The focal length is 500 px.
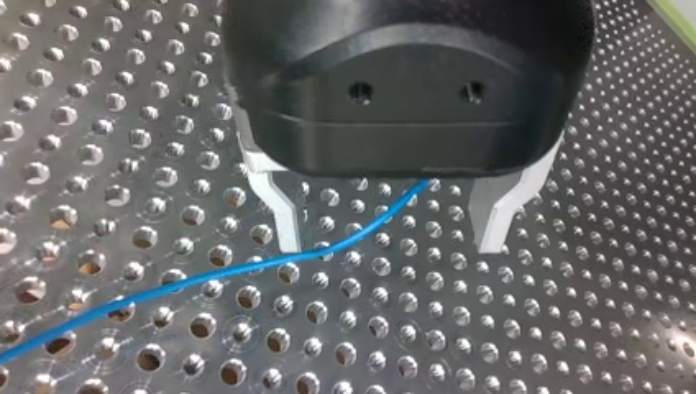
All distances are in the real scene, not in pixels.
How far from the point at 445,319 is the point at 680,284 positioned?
0.19 meters

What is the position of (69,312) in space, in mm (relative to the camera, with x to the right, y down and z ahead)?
(-94, 33, 166)

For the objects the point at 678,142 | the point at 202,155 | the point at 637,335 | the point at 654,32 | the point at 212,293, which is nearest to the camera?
the point at 212,293

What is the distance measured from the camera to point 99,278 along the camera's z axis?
0.17 metres

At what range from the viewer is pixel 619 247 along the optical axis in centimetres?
30.8

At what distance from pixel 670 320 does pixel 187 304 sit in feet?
0.90

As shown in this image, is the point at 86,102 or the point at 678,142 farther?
the point at 678,142

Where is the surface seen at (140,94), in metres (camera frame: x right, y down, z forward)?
(-0.092, -0.051, 0.217)

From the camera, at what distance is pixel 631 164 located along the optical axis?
358 millimetres

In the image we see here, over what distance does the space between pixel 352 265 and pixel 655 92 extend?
35.9cm

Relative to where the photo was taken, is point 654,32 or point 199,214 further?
point 654,32

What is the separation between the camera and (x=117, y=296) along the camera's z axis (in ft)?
0.57

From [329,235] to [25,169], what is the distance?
11.9 centimetres

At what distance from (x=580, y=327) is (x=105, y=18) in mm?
277

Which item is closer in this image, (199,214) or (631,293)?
(199,214)

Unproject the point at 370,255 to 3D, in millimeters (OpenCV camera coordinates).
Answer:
(8, 20, 227)

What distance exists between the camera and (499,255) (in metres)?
0.26

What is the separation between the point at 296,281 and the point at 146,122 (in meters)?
0.09

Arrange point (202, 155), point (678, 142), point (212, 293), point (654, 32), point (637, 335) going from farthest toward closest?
point (654, 32) > point (678, 142) > point (637, 335) > point (202, 155) > point (212, 293)

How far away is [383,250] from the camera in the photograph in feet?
0.76

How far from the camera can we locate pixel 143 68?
0.733ft

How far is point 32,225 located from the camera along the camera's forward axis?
0.17 m

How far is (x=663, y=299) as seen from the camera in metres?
0.30
